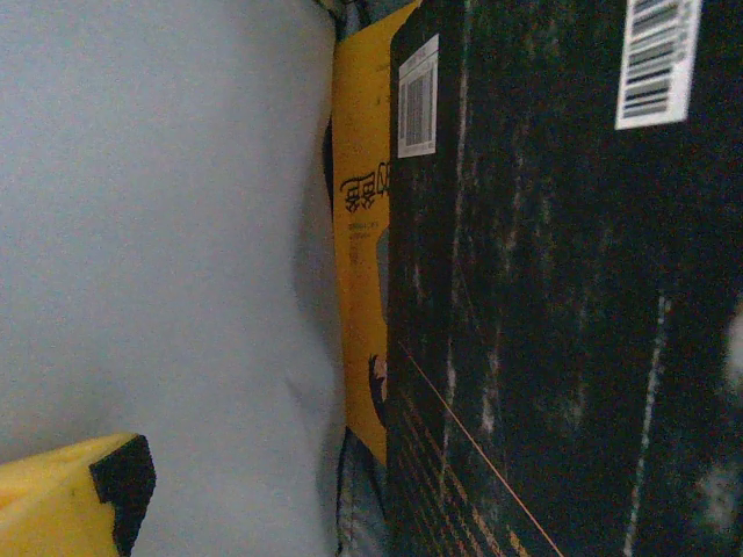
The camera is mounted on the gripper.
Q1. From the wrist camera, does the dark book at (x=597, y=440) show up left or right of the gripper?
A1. Right

